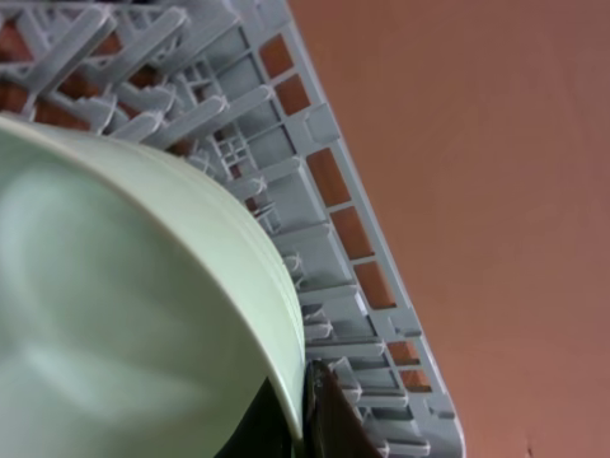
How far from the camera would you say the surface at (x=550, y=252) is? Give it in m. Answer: approximately 0.42 metres
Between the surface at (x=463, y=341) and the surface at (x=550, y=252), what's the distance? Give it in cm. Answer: approximately 15 centimetres
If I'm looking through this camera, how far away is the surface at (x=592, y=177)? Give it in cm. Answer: approximately 38 centimetres
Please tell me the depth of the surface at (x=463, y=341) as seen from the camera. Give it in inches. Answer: approximately 19 inches
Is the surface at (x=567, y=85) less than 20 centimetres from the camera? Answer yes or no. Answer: no
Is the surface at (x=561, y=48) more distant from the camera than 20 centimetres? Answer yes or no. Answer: yes
